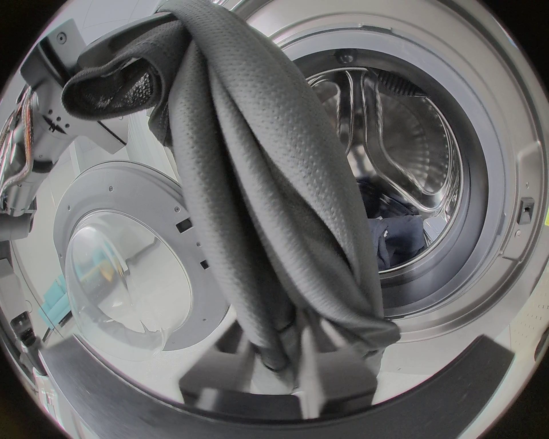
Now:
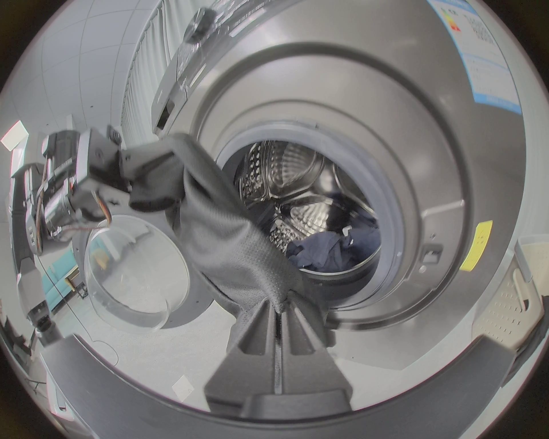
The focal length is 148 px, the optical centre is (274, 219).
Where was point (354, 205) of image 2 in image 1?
[383, 188]
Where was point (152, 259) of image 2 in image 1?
[143, 265]
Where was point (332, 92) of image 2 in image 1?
out of view
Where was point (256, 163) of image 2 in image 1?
hidden
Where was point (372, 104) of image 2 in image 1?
out of view
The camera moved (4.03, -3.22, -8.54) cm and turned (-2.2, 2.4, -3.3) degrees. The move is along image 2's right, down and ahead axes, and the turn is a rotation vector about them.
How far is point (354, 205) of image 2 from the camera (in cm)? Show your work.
Match in image 1: (383, 188)
Lens distortion: too large to triangulate
Depth by eye: about 42.3 cm
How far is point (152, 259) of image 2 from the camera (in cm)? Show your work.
Match in image 1: (143, 265)
Lens distortion: too large to triangulate
Depth by eye: about 28.1 cm
